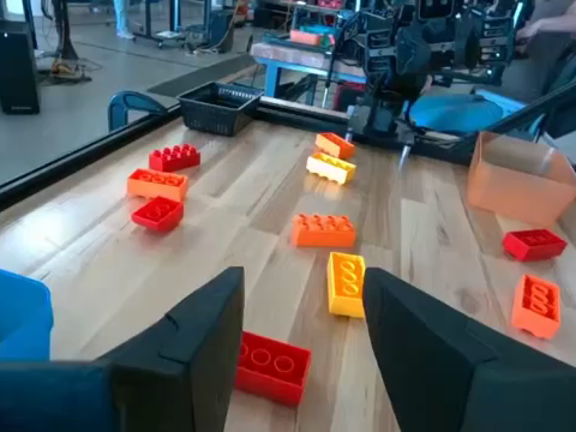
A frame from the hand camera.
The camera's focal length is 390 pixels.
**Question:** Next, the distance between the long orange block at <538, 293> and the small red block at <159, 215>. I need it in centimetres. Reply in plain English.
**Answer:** Best guess: 37.4 centimetres.

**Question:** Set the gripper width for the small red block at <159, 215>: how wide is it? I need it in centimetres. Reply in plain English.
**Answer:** The small red block at <159, 215>: about 3.9 centimetres.

